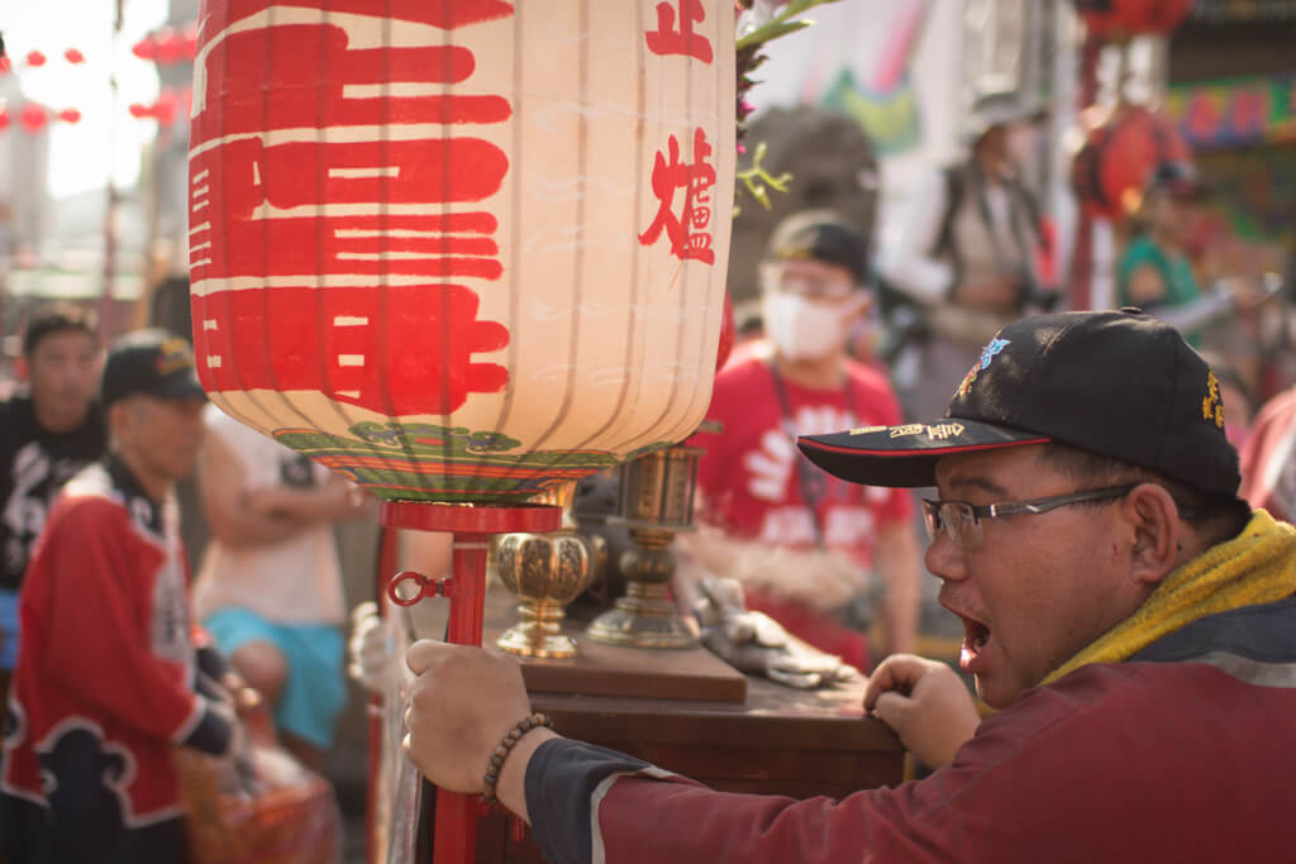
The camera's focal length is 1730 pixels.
- How far is the black baseball cap at (1062,406) to the metal incense holder at (651,549) in inches?
- approx. 16.9 inches
- Could you tell me how far apart the beaded bracelet at (508,749) and the eyeglasses at (972,515) really are in inches?
- approx. 13.8 inches
- Report the longest visible dimension of the eyeglasses. [inches]
- approx. 5.7 inches
- wondering how long the black baseball cap at (1062,406) is
[inches]
- approx. 11.1 inches
